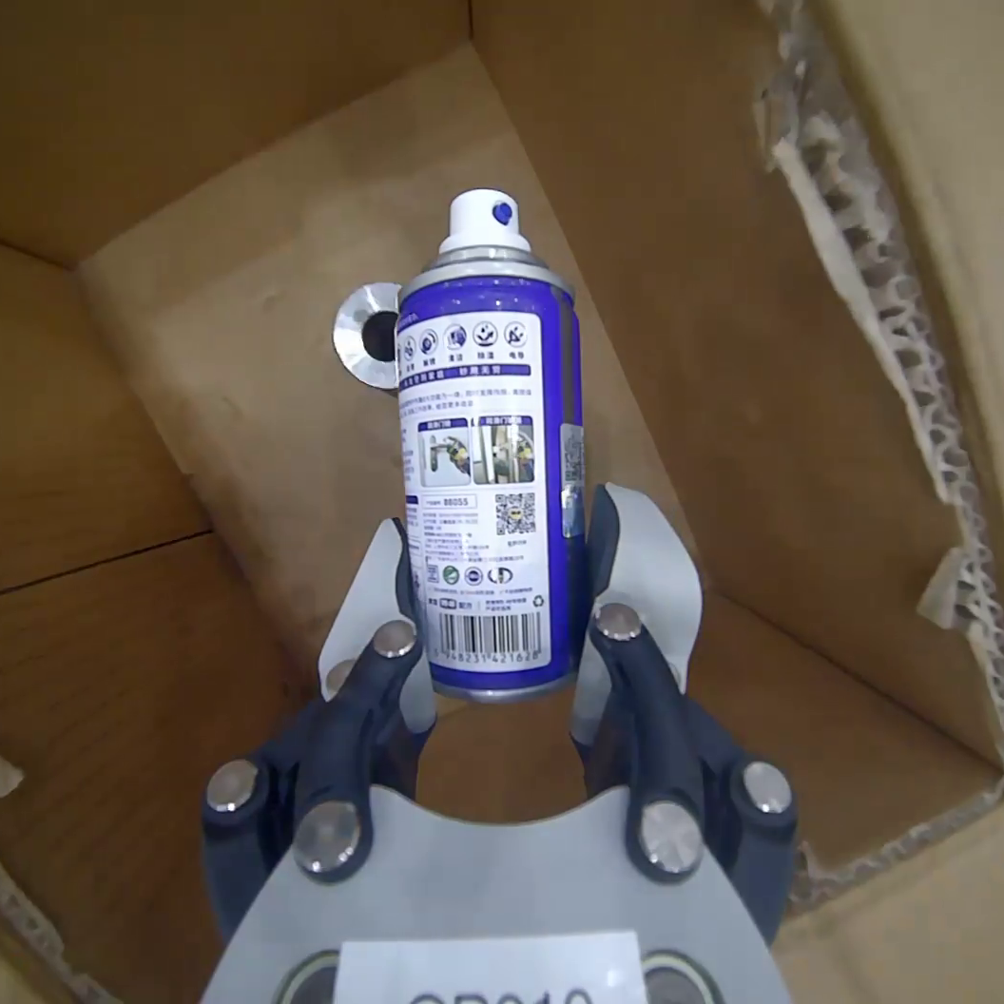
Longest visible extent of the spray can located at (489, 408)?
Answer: 4.5 inches.
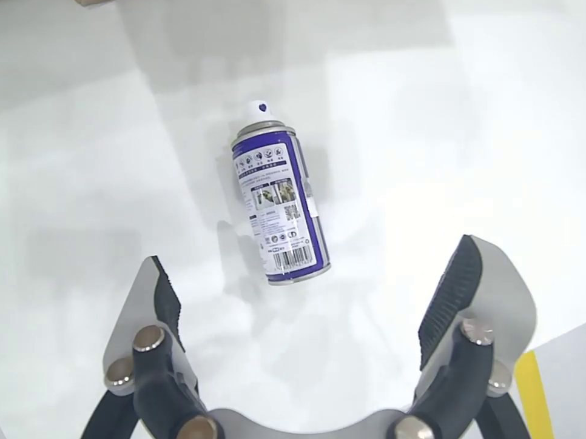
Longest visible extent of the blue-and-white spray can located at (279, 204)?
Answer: 3.9 inches.
